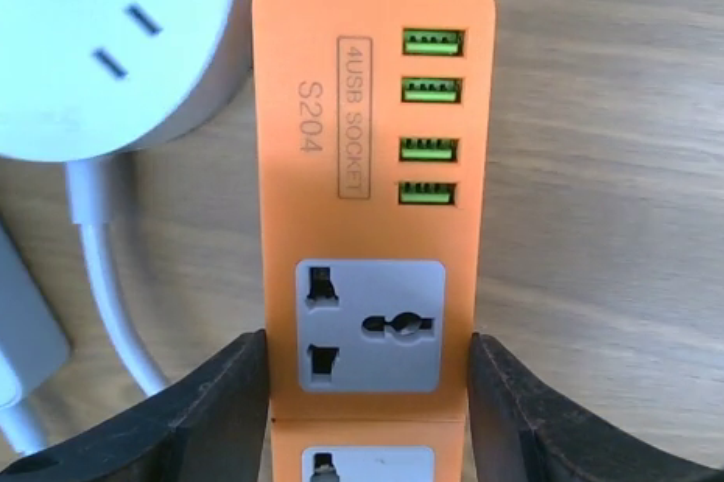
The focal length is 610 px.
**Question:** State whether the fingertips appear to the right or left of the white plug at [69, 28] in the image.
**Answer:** right

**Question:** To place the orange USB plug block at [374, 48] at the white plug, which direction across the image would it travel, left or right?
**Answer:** left

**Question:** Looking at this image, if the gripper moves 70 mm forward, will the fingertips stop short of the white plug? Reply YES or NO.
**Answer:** NO

